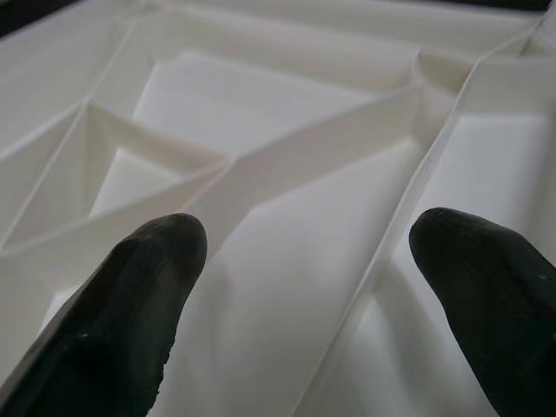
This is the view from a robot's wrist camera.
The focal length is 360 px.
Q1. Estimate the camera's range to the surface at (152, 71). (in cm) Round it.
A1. 24 centimeters

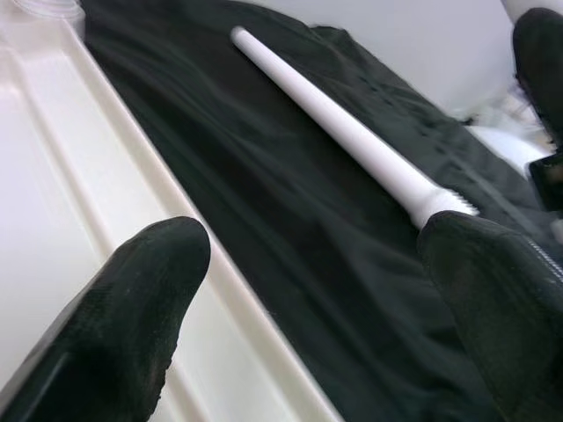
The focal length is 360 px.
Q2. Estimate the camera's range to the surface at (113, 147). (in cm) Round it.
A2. 25 centimeters

